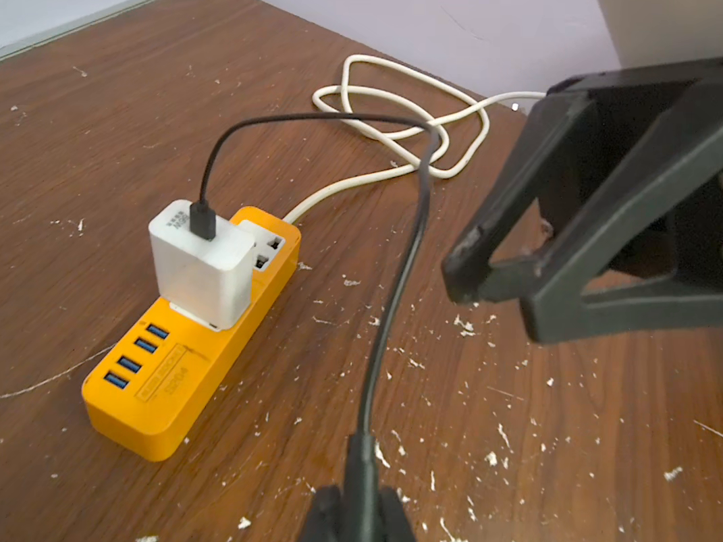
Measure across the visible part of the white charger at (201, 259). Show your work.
Physical span ≈ 5.8 cm
Endpoints: (176, 307), (224, 218)
Span in pixels = √((224 − 176)² + (307 − 218)²) = 101 px
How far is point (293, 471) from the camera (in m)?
0.247
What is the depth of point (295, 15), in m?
0.648
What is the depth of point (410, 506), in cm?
24.8
